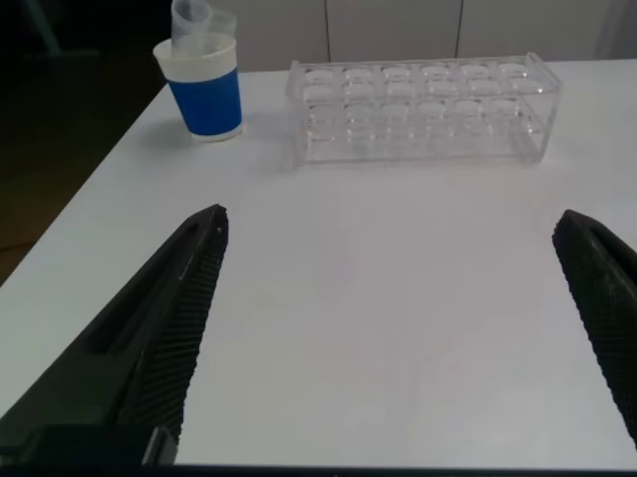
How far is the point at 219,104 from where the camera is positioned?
17.20 inches

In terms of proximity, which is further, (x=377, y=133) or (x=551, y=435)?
(x=377, y=133)

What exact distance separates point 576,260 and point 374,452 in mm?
157

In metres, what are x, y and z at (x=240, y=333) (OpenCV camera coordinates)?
(-0.049, 0.060, 0.278)

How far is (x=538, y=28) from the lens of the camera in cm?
108.4

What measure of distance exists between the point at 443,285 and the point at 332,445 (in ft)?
0.42

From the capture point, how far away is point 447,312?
0.894ft

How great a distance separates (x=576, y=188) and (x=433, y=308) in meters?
0.19

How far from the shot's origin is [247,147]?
450mm

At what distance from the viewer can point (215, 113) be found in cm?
44.3

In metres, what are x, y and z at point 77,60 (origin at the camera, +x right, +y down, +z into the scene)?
(-1.601, -1.192, 2.965)

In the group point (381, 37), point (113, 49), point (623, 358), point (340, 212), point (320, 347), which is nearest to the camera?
point (623, 358)

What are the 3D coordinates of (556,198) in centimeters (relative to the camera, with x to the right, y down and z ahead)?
(20.1, -3.4, 34.7)

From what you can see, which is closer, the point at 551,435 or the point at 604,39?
the point at 551,435

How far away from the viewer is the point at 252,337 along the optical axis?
274mm

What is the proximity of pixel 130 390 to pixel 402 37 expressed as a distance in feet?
4.61

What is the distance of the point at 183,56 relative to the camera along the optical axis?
40.0 cm

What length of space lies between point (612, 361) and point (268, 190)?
1.081 ft

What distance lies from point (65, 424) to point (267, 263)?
25.7cm

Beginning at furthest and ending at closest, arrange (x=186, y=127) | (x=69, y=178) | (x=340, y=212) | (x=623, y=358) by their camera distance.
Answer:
(x=69, y=178)
(x=186, y=127)
(x=340, y=212)
(x=623, y=358)

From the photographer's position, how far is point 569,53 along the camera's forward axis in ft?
3.46

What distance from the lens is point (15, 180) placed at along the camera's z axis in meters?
1.94

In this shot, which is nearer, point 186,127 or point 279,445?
point 279,445
